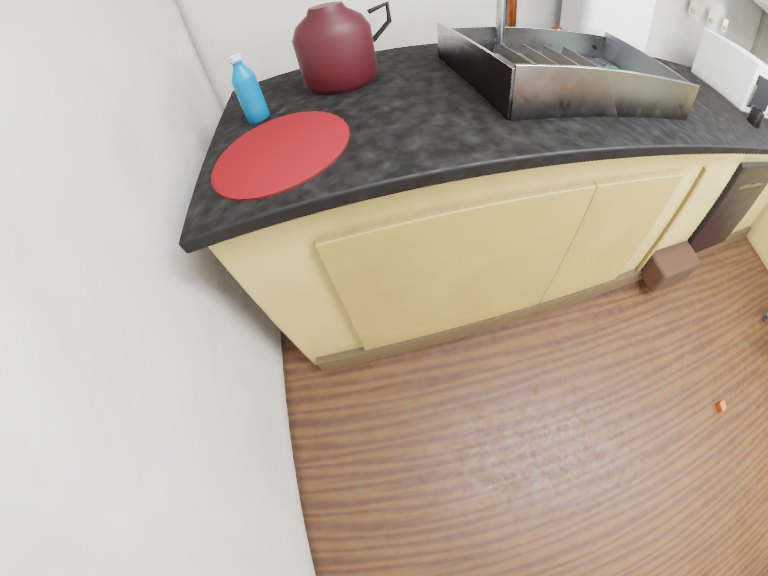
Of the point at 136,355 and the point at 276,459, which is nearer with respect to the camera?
the point at 136,355

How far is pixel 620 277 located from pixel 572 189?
2.891 feet

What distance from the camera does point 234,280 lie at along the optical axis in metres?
1.101

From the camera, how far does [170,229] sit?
737 millimetres

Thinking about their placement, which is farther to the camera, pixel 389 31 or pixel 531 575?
pixel 389 31

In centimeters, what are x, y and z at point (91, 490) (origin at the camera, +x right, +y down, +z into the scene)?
(-45.6, 31.6, 28.7)

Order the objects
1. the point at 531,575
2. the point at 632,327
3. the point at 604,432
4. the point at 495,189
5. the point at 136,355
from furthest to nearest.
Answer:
the point at 632,327 > the point at 604,432 > the point at 531,575 > the point at 495,189 > the point at 136,355

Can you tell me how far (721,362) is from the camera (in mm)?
1027

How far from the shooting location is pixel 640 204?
0.824 meters

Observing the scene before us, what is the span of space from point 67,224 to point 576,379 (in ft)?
5.486

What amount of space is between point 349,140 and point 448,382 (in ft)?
3.216

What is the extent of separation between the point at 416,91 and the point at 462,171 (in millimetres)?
377

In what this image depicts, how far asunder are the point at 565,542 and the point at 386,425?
2.916ft

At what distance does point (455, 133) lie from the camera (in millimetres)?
658

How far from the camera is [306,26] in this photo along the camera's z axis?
2.213ft

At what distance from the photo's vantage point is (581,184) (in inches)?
28.66

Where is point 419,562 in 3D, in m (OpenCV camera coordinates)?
(0.131, 1.011, 0.894)

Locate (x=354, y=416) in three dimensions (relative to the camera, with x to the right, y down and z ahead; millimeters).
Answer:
(-119, 516, 1234)

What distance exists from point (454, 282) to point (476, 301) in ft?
0.634

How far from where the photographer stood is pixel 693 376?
1.043 m

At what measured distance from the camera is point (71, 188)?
38.4 cm

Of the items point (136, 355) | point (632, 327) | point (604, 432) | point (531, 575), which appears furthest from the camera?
point (632, 327)

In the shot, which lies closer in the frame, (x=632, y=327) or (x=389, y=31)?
(x=389, y=31)
